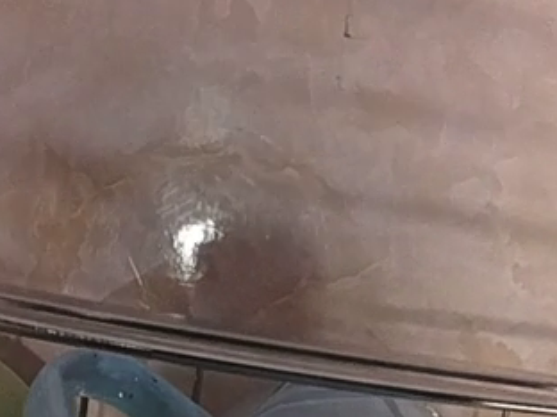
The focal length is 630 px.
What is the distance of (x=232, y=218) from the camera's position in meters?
0.19

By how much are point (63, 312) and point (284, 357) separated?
7.0 centimetres

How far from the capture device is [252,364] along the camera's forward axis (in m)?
0.19

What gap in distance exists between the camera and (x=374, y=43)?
0.666 feet

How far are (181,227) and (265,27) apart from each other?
0.07 meters

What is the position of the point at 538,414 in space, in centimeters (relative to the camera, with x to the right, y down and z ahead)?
(8.9, 7.0, 19.6)

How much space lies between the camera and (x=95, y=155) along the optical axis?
0.19 metres

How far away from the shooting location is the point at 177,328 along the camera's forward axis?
18.9cm

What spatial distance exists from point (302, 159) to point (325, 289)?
0.135 feet

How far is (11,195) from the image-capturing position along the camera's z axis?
7.40 inches

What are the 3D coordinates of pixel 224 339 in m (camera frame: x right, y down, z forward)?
(-0.017, 0.040, 0.190)

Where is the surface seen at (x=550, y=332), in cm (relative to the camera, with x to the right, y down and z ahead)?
(9.3, 4.2, 19.9)

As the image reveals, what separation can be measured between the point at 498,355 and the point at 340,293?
0.192ft

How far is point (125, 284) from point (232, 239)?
0.117 feet

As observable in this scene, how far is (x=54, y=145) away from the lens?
7.51 inches

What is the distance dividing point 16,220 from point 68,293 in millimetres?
29

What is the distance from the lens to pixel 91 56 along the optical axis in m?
0.19

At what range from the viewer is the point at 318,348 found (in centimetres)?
19.2
